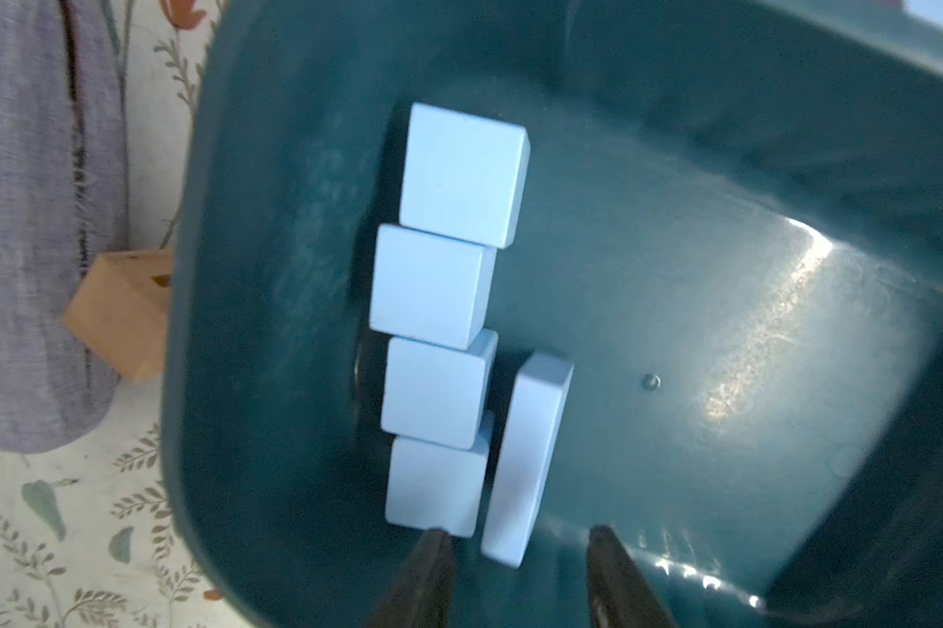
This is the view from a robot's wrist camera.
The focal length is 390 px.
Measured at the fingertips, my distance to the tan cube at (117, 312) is 13.8 cm.
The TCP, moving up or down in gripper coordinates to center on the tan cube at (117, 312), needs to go 3.9 cm up.
